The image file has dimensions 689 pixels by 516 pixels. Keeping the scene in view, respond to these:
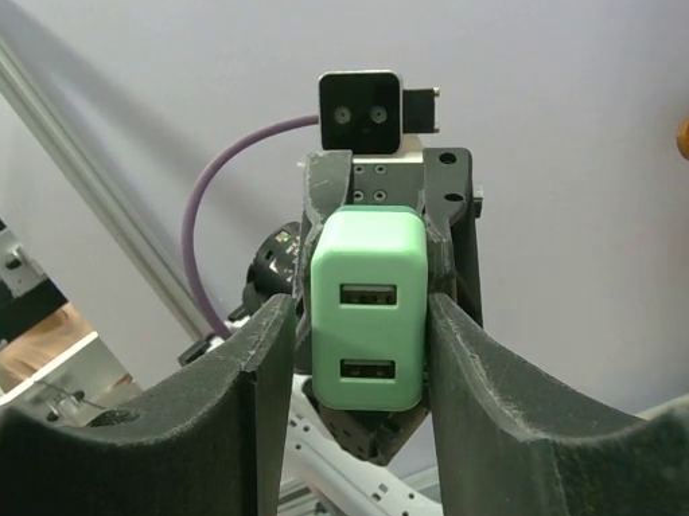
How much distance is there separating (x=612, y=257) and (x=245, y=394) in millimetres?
686

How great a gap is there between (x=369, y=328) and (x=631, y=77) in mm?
603

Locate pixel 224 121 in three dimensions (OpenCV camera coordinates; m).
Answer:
(-0.147, -0.168, 0.719)

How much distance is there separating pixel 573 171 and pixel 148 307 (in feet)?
2.29

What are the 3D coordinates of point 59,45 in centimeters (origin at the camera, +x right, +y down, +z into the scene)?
(-35.1, -26.3, 72.3)

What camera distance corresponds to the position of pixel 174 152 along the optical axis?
74.8 cm

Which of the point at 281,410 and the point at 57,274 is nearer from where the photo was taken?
the point at 281,410

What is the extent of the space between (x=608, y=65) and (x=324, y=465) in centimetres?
50.3

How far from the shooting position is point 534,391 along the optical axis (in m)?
0.08

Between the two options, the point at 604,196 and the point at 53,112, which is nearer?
the point at 604,196

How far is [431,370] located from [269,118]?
620mm

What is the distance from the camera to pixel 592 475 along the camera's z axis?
1.81 inches

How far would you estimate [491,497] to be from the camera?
6.9cm

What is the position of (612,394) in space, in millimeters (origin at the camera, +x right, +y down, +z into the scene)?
(352, 179, 756)

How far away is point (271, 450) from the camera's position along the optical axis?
10.9 centimetres

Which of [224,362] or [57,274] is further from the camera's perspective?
[57,274]

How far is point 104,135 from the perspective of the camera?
759 millimetres

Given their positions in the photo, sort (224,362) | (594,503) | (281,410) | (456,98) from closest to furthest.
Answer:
(594,503)
(224,362)
(281,410)
(456,98)

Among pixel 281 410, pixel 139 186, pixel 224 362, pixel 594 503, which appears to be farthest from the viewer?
pixel 139 186

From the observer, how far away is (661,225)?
26.00 inches

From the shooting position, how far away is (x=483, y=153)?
67.1 cm

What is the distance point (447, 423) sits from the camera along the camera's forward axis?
0.341ft

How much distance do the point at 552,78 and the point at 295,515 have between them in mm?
764
